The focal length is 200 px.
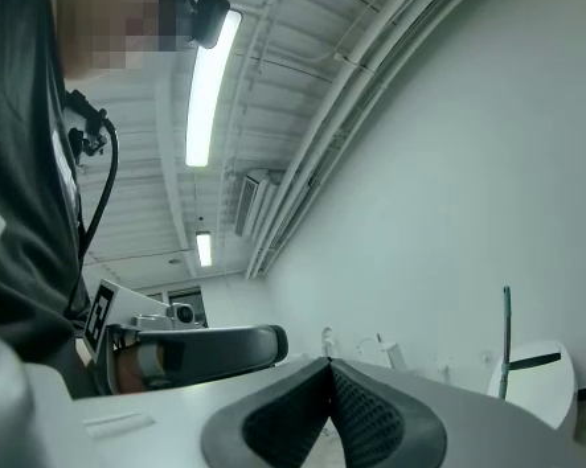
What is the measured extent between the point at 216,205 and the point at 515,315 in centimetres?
308.0

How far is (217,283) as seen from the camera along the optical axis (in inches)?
167.42

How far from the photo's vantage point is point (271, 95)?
61.96 inches

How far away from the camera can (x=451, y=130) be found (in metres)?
0.954

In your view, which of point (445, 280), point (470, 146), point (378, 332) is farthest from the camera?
point (378, 332)

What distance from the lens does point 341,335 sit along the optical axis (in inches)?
81.90

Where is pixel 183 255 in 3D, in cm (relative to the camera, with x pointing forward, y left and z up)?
(338.3, 192.4, -34.1)

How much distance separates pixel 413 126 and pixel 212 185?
2.092 meters

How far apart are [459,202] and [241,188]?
7.370ft

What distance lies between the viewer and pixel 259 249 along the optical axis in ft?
10.930

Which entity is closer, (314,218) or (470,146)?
(470,146)

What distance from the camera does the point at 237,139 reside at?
186.6 centimetres

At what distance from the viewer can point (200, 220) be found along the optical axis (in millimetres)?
2778

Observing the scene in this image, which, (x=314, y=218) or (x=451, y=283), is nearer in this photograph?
(x=451, y=283)

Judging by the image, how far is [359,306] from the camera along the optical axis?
5.940ft

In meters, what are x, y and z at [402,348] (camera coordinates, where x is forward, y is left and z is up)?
(1.316, -0.884, -0.944)

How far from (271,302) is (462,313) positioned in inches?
150.78

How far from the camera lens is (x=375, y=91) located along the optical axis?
1.327 m

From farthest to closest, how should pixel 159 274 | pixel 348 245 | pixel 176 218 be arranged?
1. pixel 159 274
2. pixel 176 218
3. pixel 348 245

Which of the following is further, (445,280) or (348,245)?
(348,245)

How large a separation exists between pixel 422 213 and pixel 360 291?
957 mm

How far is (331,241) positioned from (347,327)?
98.5 cm

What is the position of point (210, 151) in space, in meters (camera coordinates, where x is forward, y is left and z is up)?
(1.916, 0.813, 0.809)
